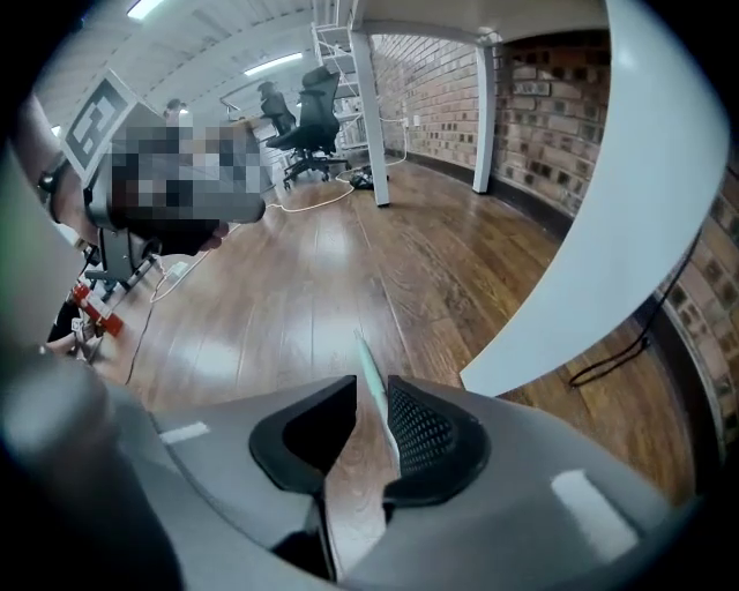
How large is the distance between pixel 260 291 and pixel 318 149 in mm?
1615

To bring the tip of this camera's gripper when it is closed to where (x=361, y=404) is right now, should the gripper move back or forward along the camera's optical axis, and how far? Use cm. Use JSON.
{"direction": "forward", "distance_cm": 12.7}

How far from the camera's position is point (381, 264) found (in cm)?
43.9

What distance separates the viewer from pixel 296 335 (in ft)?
1.086

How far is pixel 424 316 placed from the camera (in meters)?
0.319

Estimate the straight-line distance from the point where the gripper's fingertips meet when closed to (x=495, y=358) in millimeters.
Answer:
134

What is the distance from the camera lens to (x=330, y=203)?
0.826m

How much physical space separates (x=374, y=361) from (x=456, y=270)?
0.917 ft

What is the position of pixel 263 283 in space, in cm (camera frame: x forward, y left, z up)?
(46.3, 32.0, 2.2)

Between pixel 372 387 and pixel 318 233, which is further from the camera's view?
pixel 318 233

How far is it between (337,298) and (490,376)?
0.315 meters

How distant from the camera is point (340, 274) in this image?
43.7cm

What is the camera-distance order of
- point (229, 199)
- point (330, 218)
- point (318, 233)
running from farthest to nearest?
1. point (330, 218)
2. point (318, 233)
3. point (229, 199)

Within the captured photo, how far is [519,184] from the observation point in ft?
1.705

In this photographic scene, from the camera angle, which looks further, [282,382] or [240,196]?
[282,382]

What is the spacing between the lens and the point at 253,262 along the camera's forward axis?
1.819 ft

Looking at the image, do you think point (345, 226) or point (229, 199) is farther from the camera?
point (345, 226)

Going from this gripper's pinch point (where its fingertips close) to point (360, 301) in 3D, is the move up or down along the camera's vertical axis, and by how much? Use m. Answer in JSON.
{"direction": "up", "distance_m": 0.030}

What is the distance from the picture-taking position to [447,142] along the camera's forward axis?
845 mm

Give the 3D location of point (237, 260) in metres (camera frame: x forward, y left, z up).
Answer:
(0.590, 0.542, 0.122)

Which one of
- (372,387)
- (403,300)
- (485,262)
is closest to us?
(372,387)

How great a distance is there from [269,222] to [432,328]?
0.933 m

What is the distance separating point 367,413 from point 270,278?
440mm

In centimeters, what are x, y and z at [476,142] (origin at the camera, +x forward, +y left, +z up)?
(63.8, -52.1, 74.7)

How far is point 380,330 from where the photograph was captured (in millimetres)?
315

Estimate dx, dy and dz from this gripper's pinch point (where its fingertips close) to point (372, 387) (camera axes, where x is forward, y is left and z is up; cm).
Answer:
(14.1, -0.7, -9.5)

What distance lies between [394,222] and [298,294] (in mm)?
403
